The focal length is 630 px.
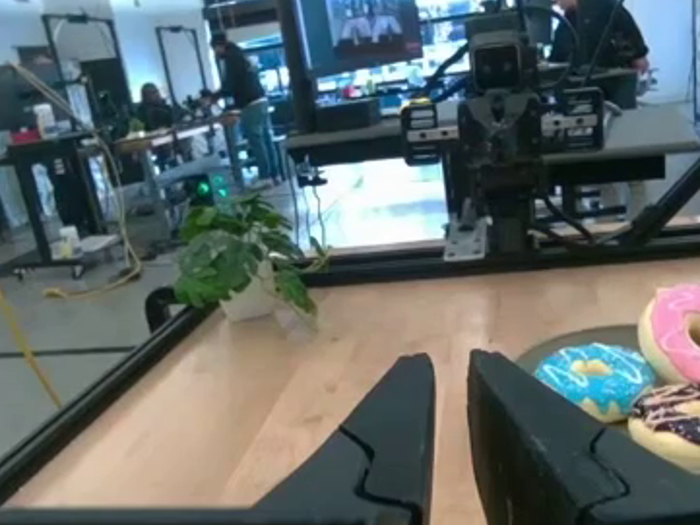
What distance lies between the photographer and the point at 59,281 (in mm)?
3899

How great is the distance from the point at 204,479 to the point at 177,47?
4.806 metres

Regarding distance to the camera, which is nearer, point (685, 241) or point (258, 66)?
point (685, 241)

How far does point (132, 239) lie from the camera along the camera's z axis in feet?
13.429

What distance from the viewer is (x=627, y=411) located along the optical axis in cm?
40.3

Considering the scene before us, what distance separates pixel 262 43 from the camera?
4.499m

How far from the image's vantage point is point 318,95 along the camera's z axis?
126.0 cm

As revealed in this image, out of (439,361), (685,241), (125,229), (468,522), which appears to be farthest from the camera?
(125,229)

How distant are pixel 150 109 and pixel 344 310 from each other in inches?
165.00

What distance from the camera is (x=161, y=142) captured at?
4302mm

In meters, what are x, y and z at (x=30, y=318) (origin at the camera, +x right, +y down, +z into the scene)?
(-1.697, 0.298, 3.426)

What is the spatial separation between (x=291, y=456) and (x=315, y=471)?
1.333ft

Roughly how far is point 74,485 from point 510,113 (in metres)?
0.461

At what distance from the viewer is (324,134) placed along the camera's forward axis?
1256 millimetres

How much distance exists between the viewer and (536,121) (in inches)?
22.18

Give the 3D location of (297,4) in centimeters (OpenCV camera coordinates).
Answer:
(-9.7, -48.7, 118.7)

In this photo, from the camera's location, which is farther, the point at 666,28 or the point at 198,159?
the point at 198,159

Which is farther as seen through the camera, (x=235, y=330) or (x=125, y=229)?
(x=125, y=229)

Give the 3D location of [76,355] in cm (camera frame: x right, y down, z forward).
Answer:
(-120.7, 41.1, 284.6)

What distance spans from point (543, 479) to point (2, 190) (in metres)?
4.595

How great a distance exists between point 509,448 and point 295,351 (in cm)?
55.7

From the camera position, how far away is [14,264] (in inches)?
158.13

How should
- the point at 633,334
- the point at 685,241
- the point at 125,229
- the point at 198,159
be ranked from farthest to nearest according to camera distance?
the point at 198,159 → the point at 125,229 → the point at 685,241 → the point at 633,334
